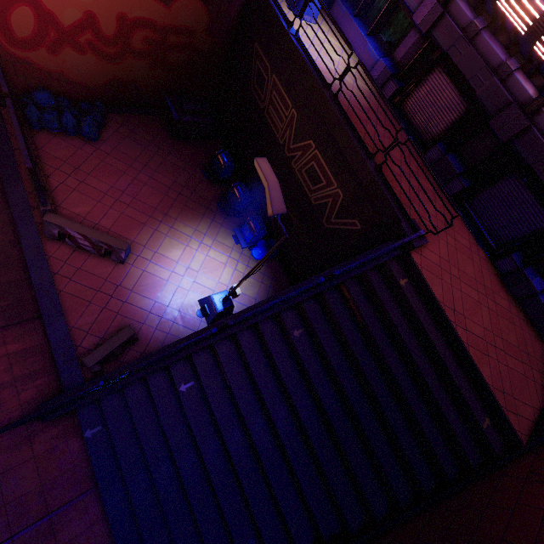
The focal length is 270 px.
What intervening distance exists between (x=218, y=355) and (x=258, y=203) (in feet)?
27.3

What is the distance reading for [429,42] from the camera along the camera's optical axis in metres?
10.2

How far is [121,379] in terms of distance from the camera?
748 cm

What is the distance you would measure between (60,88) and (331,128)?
35.2ft

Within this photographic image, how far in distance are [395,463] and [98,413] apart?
27.5 feet

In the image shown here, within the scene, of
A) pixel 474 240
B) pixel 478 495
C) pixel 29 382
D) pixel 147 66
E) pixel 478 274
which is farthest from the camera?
pixel 147 66

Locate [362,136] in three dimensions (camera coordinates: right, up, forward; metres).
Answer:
(3.21, 4.81, 9.66)

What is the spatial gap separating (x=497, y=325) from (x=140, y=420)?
37.1 ft

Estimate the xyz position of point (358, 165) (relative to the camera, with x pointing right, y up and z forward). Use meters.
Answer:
(2.77, 3.43, 8.74)

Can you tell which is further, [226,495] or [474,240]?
[474,240]

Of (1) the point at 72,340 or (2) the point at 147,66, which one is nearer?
(1) the point at 72,340

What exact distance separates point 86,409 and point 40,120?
407 inches

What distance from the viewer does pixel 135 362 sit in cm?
761

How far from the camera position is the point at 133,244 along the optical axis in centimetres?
1023

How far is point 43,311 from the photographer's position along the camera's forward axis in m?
8.20

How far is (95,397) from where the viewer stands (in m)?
7.44

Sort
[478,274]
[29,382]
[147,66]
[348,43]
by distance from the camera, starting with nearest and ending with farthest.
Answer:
1. [29,382]
2. [348,43]
3. [478,274]
4. [147,66]

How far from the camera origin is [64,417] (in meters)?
7.57

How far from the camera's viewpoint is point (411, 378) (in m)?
7.75

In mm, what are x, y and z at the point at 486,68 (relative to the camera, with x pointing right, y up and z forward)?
(7114, 6748, 9016)

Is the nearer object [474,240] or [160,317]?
[160,317]

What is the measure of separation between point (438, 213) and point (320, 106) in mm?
5678

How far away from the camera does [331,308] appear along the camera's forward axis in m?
7.95
